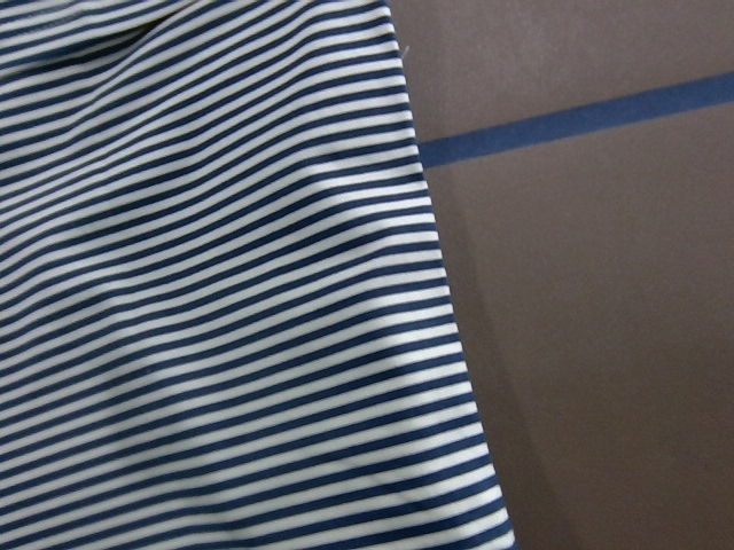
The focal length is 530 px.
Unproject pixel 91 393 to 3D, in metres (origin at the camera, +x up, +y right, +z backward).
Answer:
(-0.044, -0.101, -0.193)

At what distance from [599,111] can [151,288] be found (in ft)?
0.567

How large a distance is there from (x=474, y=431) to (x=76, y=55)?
20.8cm

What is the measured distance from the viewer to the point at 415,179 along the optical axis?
0.182 metres

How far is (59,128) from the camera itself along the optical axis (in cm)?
21.3

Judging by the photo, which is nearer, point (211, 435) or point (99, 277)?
point (211, 435)

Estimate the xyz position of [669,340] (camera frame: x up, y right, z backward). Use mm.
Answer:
(-22, 96, -169)

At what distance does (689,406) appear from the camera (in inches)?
6.49

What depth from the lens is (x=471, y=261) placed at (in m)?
0.182

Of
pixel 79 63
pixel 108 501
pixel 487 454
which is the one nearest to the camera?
pixel 487 454

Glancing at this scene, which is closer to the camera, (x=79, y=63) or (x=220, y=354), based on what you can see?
(x=220, y=354)

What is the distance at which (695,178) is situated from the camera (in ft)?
0.572

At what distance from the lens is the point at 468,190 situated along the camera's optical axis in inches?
7.32

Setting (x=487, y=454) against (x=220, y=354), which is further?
(x=220, y=354)

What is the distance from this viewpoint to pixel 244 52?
0.202 meters

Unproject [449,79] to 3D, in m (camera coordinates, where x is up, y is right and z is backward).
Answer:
(0.070, 0.029, -0.193)

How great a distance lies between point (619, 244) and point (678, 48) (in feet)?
0.236

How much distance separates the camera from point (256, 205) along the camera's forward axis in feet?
0.629

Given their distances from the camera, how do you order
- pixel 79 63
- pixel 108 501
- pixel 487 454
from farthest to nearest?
pixel 79 63 → pixel 108 501 → pixel 487 454

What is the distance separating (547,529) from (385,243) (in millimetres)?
104

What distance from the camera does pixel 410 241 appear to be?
177 millimetres

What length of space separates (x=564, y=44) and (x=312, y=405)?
15.3 centimetres

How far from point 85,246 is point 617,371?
0.643 feet
